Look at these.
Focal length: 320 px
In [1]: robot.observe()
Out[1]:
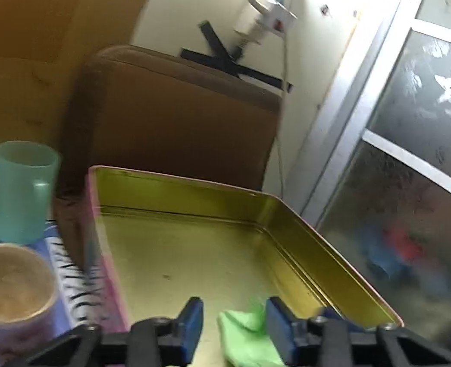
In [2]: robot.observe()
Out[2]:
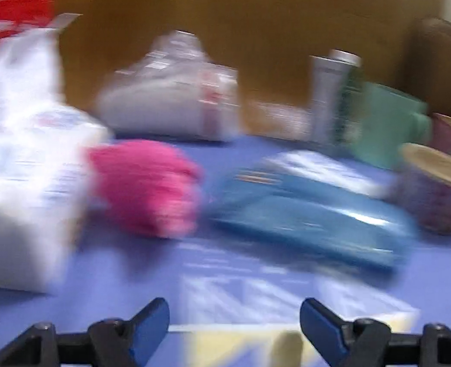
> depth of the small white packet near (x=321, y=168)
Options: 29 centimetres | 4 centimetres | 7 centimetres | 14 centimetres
29 centimetres
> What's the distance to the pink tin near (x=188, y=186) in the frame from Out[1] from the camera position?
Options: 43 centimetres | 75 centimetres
43 centimetres
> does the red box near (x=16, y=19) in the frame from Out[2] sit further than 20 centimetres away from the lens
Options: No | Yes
Yes
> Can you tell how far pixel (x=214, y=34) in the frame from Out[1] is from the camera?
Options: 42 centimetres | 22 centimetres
42 centimetres
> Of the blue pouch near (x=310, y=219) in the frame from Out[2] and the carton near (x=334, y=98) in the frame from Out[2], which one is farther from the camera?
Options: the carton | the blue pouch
the carton
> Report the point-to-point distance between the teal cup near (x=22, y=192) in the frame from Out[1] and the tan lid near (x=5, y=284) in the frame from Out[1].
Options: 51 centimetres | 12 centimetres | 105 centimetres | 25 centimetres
12 centimetres
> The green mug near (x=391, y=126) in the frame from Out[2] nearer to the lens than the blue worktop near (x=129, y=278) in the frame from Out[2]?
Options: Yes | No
No
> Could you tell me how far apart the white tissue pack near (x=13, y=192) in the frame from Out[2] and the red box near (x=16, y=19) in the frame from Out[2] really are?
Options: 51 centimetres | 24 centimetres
24 centimetres
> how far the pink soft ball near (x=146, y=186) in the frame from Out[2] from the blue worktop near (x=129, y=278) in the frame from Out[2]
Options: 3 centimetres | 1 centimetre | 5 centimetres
5 centimetres
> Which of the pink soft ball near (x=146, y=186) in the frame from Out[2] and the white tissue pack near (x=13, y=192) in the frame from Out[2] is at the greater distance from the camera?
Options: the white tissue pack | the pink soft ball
the pink soft ball
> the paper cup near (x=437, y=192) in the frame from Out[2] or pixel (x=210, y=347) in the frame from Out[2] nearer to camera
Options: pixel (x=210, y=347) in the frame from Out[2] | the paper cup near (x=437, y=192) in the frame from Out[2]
pixel (x=210, y=347) in the frame from Out[2]
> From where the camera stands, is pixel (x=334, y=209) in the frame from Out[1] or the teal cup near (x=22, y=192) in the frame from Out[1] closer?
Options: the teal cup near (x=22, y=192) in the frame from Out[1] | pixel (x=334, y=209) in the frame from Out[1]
the teal cup near (x=22, y=192) in the frame from Out[1]
